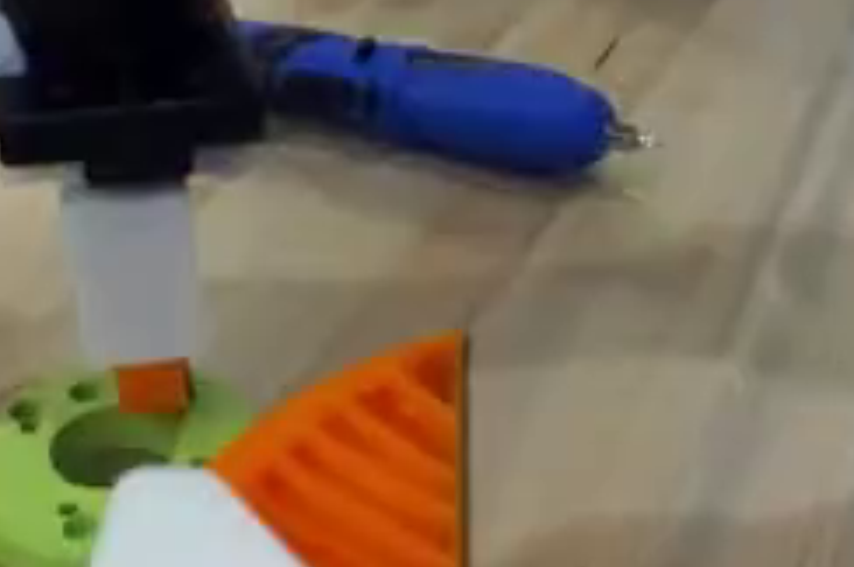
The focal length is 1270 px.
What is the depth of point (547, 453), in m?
0.424
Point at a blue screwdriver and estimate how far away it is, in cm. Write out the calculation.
Position in the image: (505, 117)
Endpoints: (432, 153), (449, 52)
Size in pixels = √((449 - 432)² + (153 - 52)²) = 102 px
True size ≈ 4.5 cm
Distance = focal length · true size / size in pixels = 1270 · 4.5 / 102 = 56.0 cm
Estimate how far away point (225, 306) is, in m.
0.483
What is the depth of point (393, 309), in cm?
48.6
